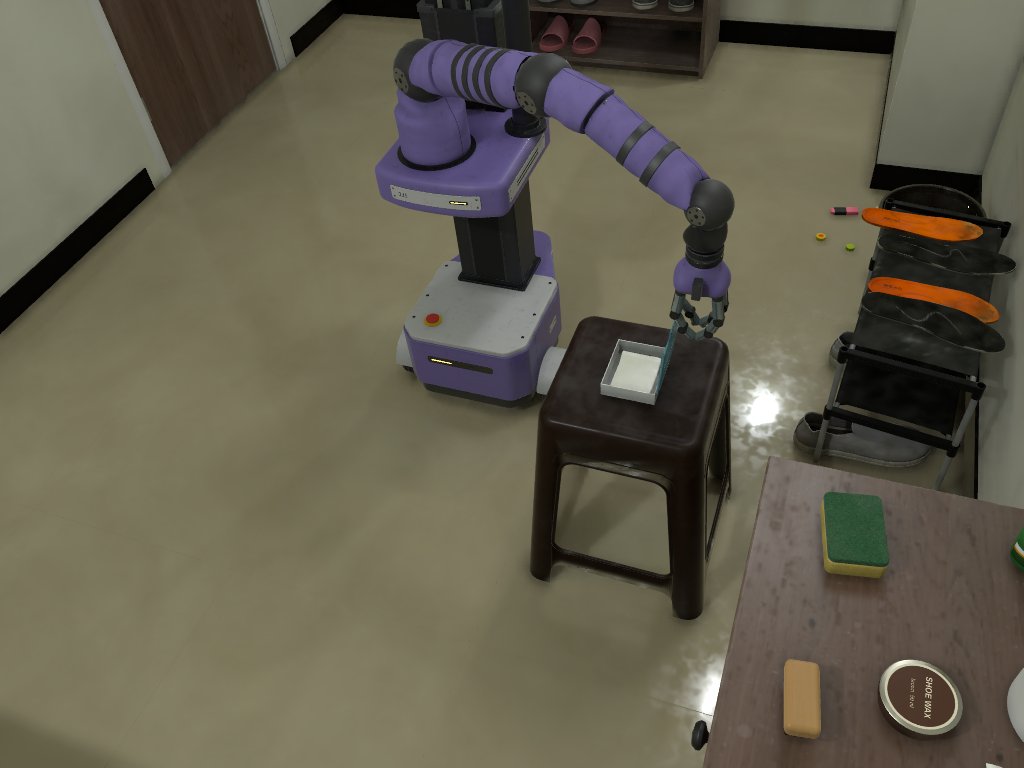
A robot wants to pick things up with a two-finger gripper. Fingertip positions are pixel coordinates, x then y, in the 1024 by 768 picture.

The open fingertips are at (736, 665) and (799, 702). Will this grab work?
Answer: No

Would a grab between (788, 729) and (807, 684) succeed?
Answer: No

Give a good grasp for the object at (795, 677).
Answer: [[770, 701], [826, 710]]

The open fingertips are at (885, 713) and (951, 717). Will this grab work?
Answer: No

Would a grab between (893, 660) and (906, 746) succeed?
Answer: Yes

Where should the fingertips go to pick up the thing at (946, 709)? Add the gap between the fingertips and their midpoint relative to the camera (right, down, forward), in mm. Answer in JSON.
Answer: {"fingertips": [[873, 677], [960, 732]], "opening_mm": 90, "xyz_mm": [408, 323, 882]}

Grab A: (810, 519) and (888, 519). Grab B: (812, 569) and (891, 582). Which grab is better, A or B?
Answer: A

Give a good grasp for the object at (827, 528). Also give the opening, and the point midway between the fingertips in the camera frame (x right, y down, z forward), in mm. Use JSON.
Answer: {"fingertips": [[812, 535], [890, 542]], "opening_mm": 86, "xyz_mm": [395, 180, 1016]}

